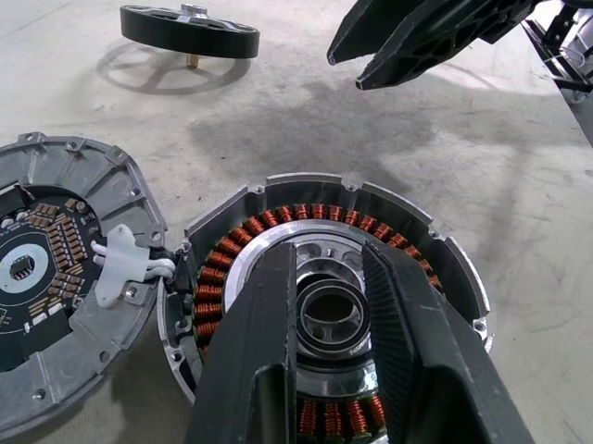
Range to the motor housing at (325, 314)? (in centimetres) No need to be exact.
11
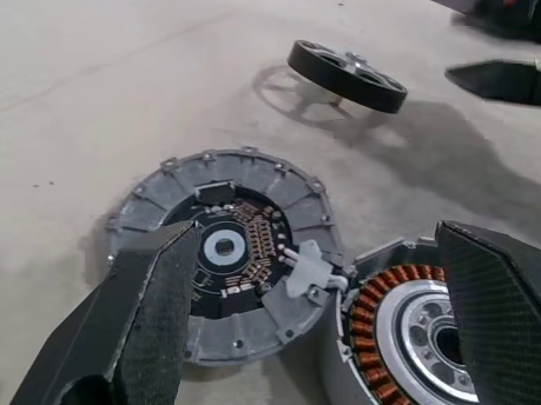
Range to the motor housing at (419, 365)? (in centimetres) No need to be exact.
15
